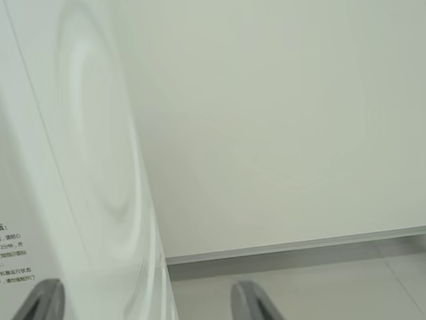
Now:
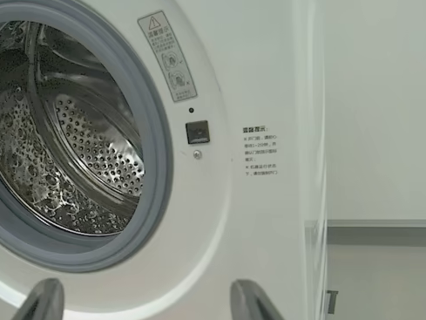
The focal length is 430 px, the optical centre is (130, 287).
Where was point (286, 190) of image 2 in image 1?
hidden
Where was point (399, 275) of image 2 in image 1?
hidden
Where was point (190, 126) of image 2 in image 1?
out of view
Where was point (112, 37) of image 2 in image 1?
out of view
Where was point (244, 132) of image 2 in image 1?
out of view
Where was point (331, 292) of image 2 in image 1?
out of view
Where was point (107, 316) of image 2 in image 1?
out of view
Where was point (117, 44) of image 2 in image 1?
out of view
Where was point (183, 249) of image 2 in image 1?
out of view
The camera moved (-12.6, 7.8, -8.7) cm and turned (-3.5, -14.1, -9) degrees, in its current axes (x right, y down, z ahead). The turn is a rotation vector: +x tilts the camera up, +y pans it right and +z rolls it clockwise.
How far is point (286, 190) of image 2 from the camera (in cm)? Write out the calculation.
Same point in image 1: hidden, so can't triangulate
Depth by eye: about 41.1 cm
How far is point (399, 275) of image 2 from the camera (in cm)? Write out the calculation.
Same point in image 1: hidden, so can't triangulate
Depth by eye: about 95.8 cm
